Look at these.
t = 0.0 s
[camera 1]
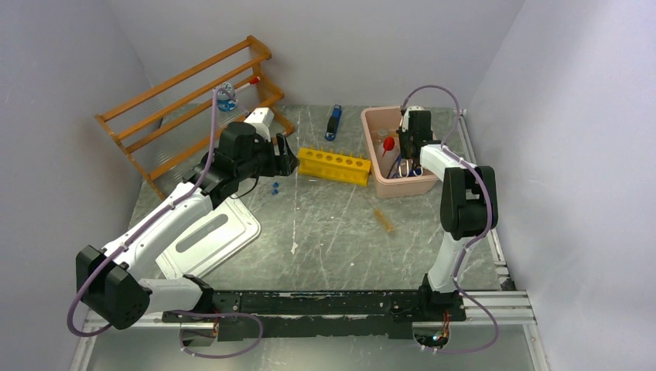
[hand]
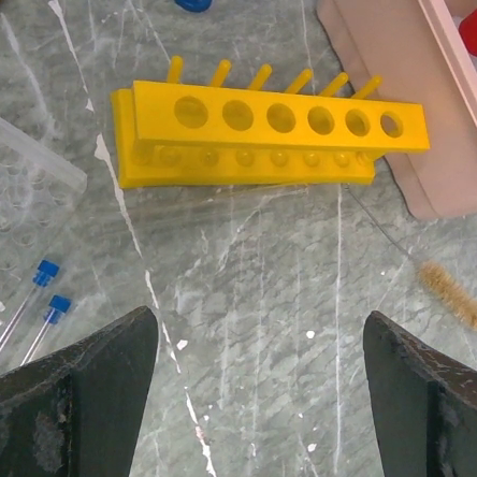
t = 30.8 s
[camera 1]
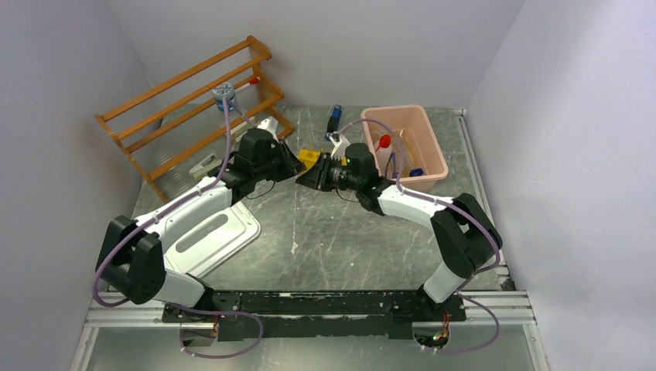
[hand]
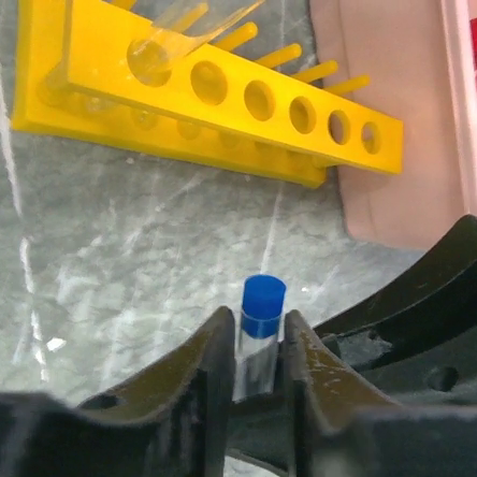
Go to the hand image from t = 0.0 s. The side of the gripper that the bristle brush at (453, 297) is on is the right.
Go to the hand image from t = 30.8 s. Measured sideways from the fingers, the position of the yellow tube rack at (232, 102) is 0.019 m to the left.
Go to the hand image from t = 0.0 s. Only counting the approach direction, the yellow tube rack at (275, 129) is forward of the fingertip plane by 0.205 m.
